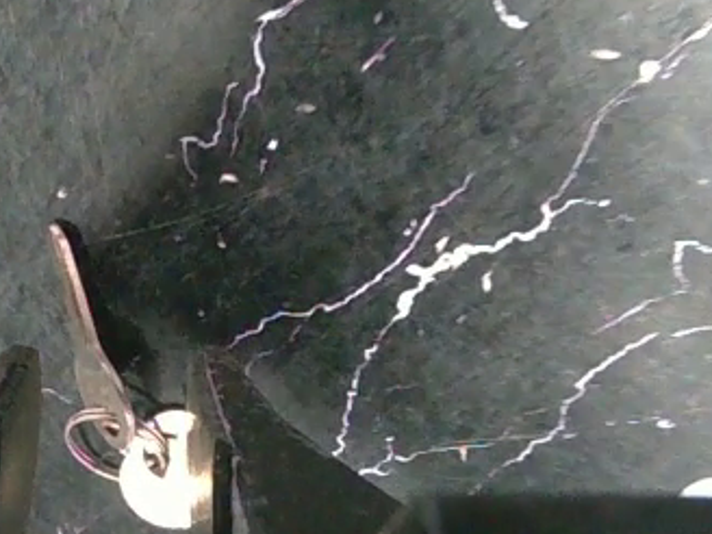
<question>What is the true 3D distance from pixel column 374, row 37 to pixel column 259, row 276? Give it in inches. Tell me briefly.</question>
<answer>1.7 inches or so.</answer>
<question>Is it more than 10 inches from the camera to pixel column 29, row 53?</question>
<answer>no</answer>
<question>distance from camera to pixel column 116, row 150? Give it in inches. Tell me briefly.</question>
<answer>Looks like 5.7 inches.</answer>
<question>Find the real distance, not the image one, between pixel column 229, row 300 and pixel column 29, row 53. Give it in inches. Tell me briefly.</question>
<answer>About 2.0 inches, straight-line.</answer>
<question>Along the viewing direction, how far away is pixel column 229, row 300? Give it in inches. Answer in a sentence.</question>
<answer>The depth is 6.1 inches.</answer>
